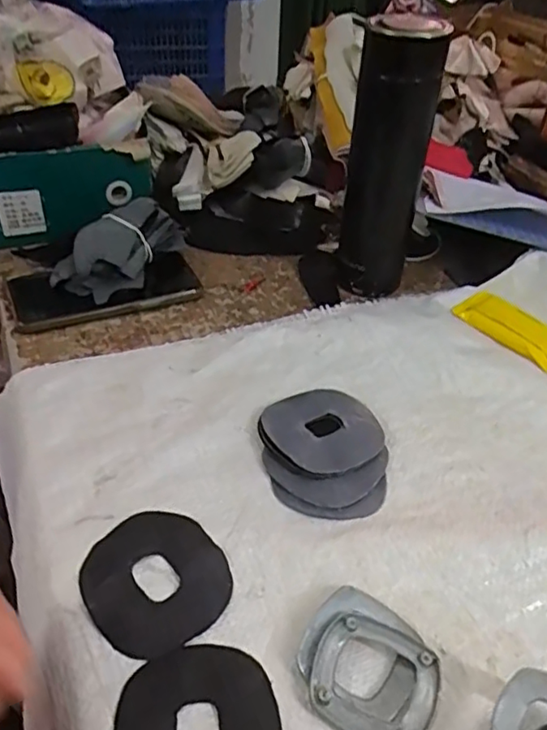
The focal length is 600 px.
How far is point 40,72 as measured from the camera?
2.154ft

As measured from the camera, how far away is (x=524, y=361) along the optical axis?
1.657ft

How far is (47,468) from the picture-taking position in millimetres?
395

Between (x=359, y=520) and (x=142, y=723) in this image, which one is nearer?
(x=142, y=723)

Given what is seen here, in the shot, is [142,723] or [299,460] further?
[299,460]

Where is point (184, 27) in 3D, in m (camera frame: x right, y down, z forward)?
(-0.357, -1.357, 2.400)

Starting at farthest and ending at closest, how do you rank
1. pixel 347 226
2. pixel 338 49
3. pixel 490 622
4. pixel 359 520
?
1. pixel 338 49
2. pixel 347 226
3. pixel 359 520
4. pixel 490 622

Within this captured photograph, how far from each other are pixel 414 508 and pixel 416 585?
2.15 inches

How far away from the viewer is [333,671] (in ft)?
0.99

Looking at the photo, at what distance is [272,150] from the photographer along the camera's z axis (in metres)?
0.66

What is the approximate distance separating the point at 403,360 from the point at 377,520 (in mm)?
159

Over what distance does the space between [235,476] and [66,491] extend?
0.359 feet

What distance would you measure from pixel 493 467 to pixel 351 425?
102 mm

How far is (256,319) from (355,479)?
0.19m

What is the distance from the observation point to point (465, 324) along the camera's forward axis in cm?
53.8

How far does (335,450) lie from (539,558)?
0.14m

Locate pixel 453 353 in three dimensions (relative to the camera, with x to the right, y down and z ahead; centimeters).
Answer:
(15.0, -0.9, 50.0)

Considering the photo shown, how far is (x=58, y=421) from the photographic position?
42.2 cm

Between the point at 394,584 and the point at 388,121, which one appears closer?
the point at 394,584

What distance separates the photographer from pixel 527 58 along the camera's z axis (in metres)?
0.72

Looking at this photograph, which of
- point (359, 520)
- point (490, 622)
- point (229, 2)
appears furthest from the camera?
point (229, 2)

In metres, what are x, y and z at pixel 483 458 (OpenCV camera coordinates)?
(0.149, 0.066, 0.428)

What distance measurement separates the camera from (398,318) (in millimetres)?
538
